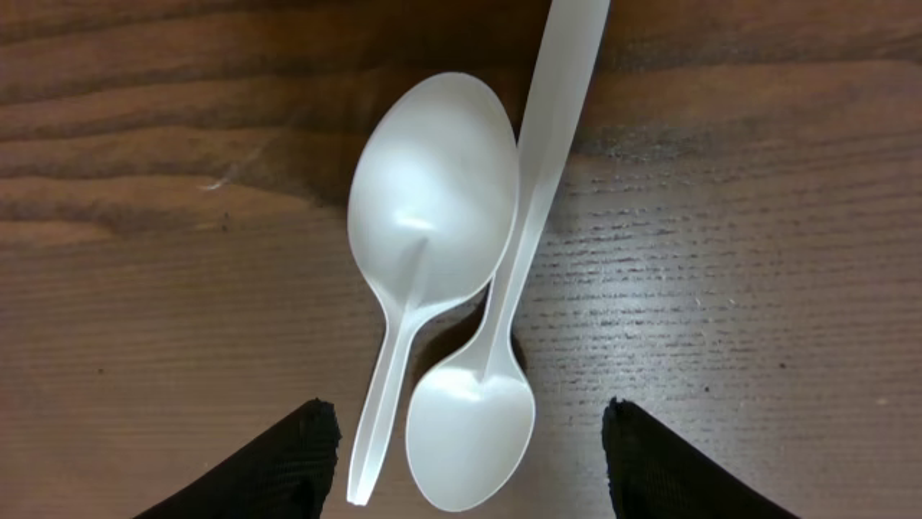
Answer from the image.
Input: hand lined up w/ the white utensil handle at pixel x=574, y=28 to within 3 centimetres?
(1) No (2) Yes
Output: 1
Input: Compute the distance along the gripper's forward axis from the finger tips to the white utensil handle at pixel x=574, y=28.
(1) 3.2 centimetres (2) 0.9 centimetres (3) 1.7 centimetres
Output: 1
Input: how far left right up down to get on the white spoon at pixel x=434, y=195
(1) left by 0.6 centimetres / up by 4.0 centimetres (2) left by 0.6 centimetres / down by 4.0 centimetres
Output: 1
Input: how far away is the white spoon at pixel x=434, y=195 from the camera in this shot
(1) 5.7 centimetres (2) 10.1 centimetres
Output: 2
